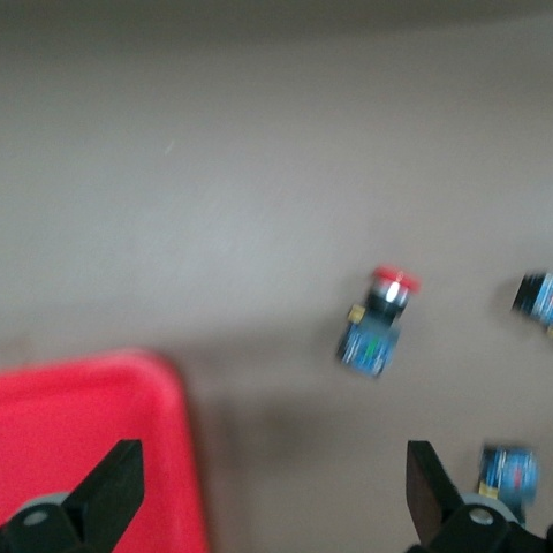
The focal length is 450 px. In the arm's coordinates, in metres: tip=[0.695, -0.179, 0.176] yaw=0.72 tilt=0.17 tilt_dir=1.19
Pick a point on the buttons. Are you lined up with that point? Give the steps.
Buttons: pixel (370, 340)
Where the gripper would land: (256, 359)
Offset right in the image ≈ 0.085 m
Offset up in the image ≈ 0.015 m
Image right, in the arm's axes = (cos(yaw), sin(yaw)) = (cos(0.72), sin(0.72)) = (0.752, 0.659)
Image up, in the arm's axes = (-sin(yaw), cos(yaw)) = (-0.659, 0.752)
Move = offset right · image right + offset up · image up = 0.085 · (0.752, 0.659) + 0.015 · (-0.659, 0.752) = (0.054, 0.067) m
Target = tip + move = (0.695, -0.179) + (0.054, 0.067) = (0.749, -0.112) m
Distance to move = √(0.054² + 0.067²) = 0.086 m
Lined up (within 0.02 m)? 0.086 ≥ 0.02, so no
